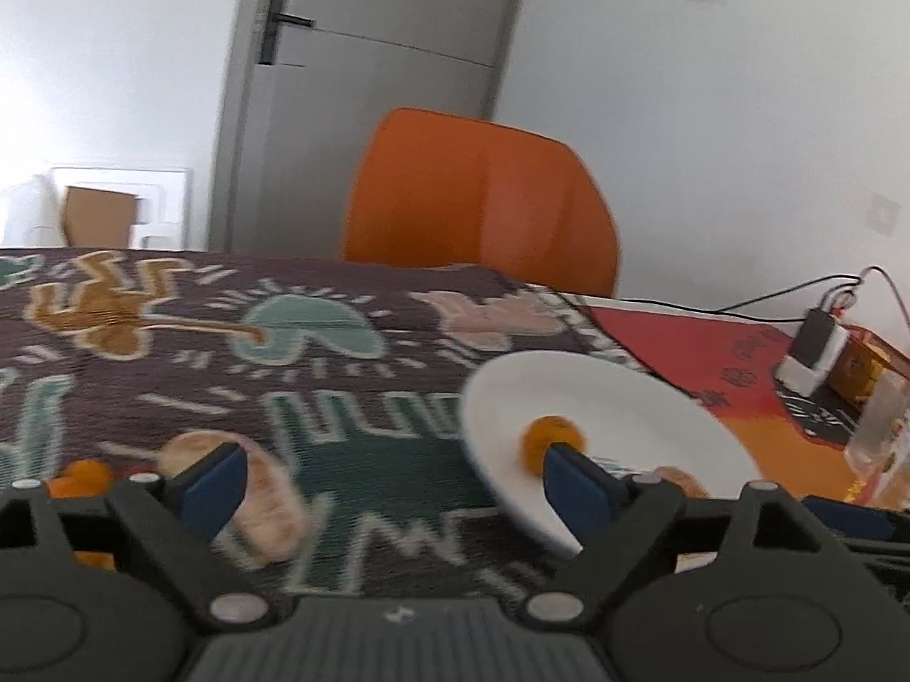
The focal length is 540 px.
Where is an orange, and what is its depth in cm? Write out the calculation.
Pixel: (550, 428)
Edges: (521, 457), (576, 426)
Size in the image = √((576 − 521)² + (457 − 426)²) = 63 px
Physical size ≈ 3.7 cm
Depth = focal length × physical size / size in the image = 540 × 3.7 / 63 = 31.7 cm
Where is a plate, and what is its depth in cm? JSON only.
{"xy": [640, 425], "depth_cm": 35.1}
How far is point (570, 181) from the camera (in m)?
0.86
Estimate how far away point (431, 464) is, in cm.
29.9
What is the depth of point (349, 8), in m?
1.45
